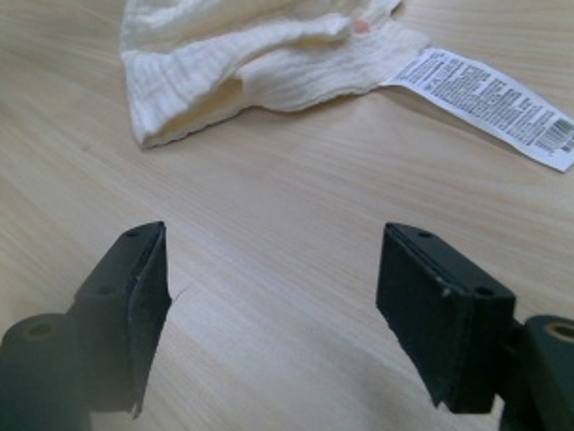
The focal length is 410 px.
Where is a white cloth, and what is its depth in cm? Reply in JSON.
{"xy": [221, 55], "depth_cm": 20.7}
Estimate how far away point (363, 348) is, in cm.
13.4
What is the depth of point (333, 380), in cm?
13.0
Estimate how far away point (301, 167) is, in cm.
19.1
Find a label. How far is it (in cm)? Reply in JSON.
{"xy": [455, 80], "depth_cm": 19.5}
